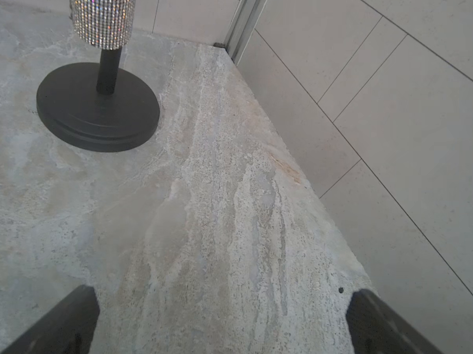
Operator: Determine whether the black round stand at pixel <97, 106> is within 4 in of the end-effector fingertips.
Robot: No
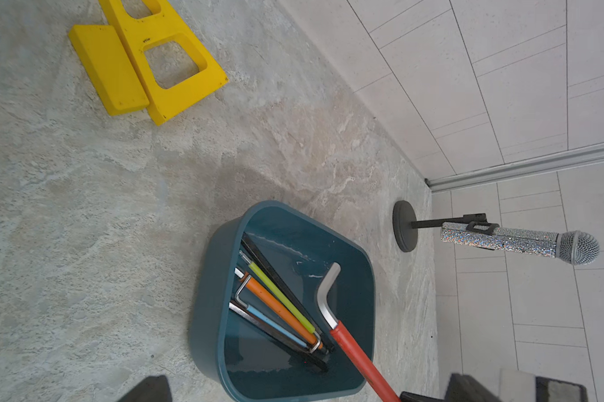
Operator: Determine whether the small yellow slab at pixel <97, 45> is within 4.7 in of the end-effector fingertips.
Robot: No
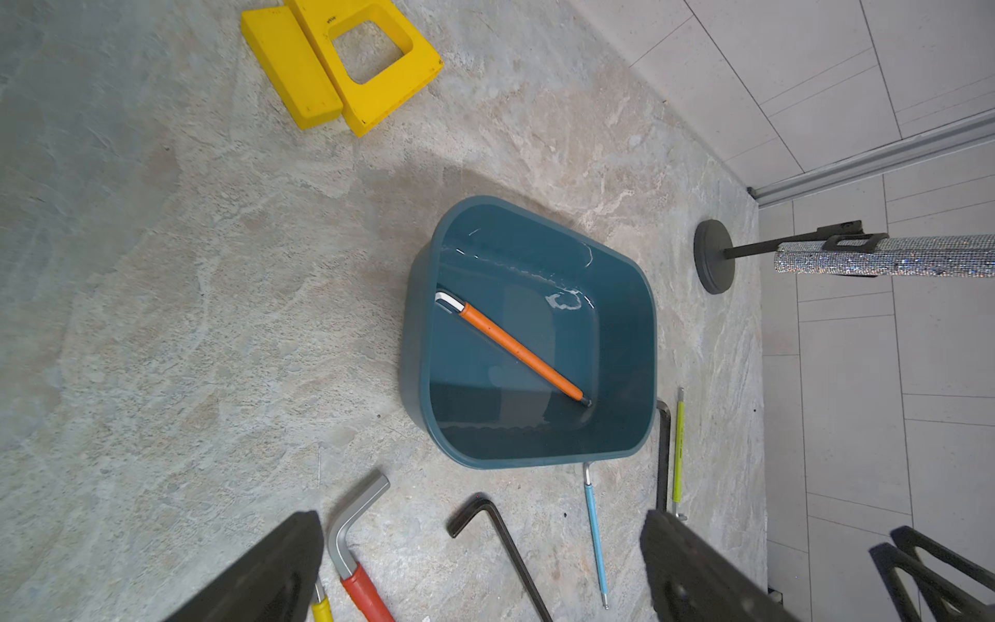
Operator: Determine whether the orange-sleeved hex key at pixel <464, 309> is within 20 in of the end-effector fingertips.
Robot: Yes
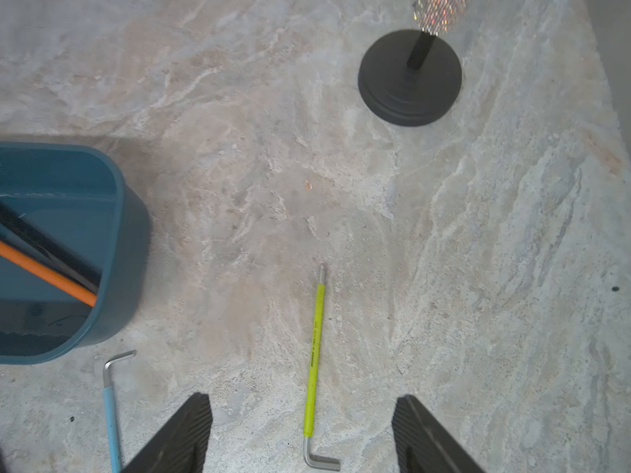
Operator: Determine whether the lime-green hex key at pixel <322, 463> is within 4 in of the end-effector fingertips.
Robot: No
